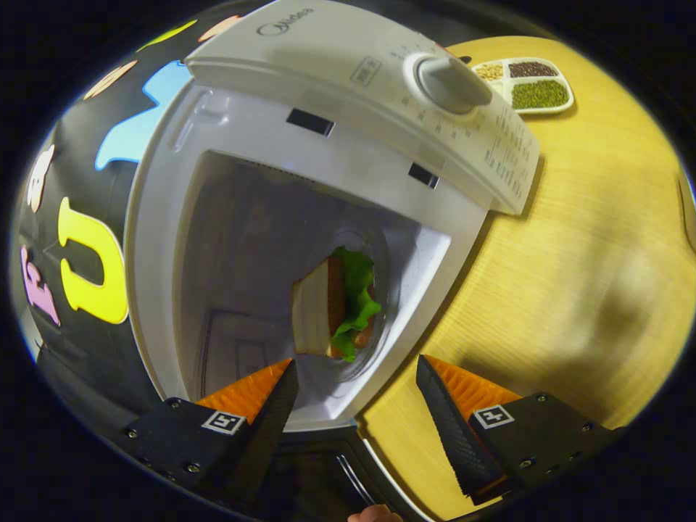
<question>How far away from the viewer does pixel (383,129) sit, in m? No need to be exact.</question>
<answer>0.09</answer>
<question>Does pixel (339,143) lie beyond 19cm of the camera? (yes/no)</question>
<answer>No</answer>
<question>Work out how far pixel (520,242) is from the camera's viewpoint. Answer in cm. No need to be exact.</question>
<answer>16</answer>
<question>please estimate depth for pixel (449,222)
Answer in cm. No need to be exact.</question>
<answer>16</answer>
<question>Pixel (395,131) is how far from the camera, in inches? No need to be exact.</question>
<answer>4</answer>
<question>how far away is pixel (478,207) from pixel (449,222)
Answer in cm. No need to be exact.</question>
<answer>3</answer>
